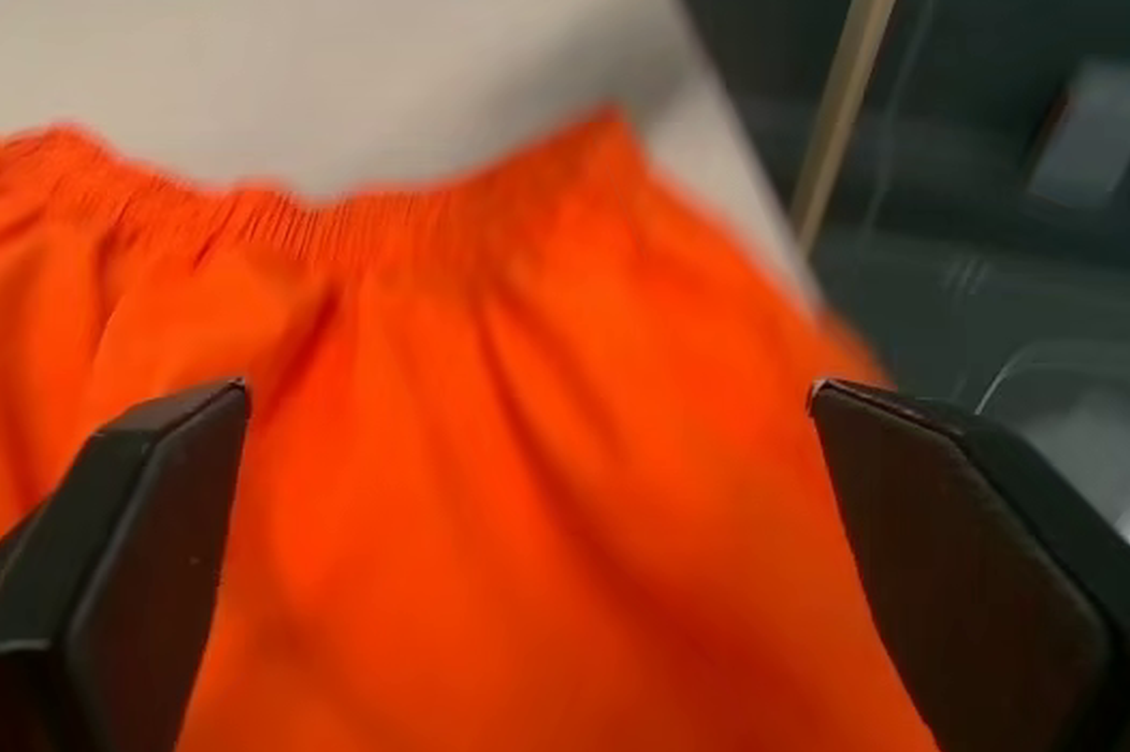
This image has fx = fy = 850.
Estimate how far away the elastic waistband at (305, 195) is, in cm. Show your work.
Real size ~ 19.0 cm
Opposite edges: (43, 204), (646, 185)
Apparent size = sqrt((646 - 43)**2 + (204 - 185)**2) = 603 px
Distance = focal length * real size / apparent size = 850 * 19.0 / 603 = 26.8 cm
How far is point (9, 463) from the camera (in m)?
0.201
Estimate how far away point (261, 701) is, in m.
0.163
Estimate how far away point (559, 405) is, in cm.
20.2
